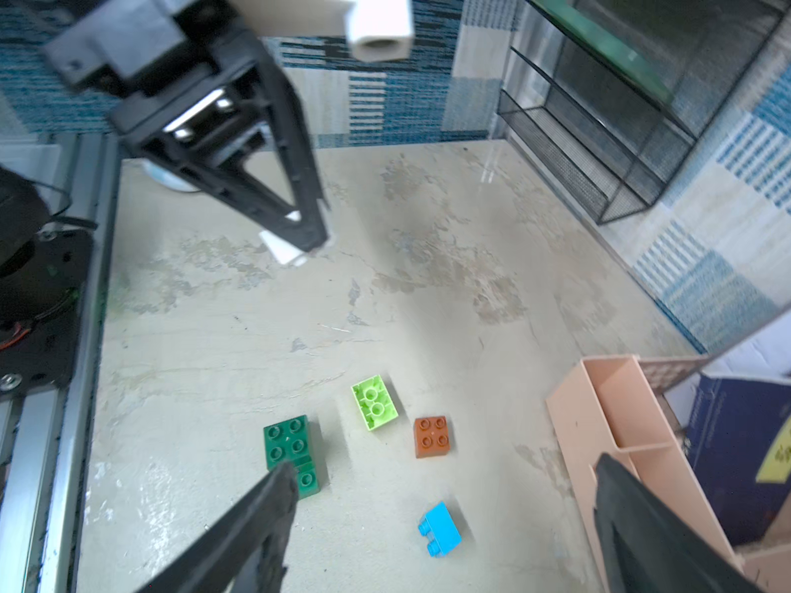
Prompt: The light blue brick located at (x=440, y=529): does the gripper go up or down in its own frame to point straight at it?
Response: Down

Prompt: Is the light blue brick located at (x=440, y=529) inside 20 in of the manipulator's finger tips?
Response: Yep

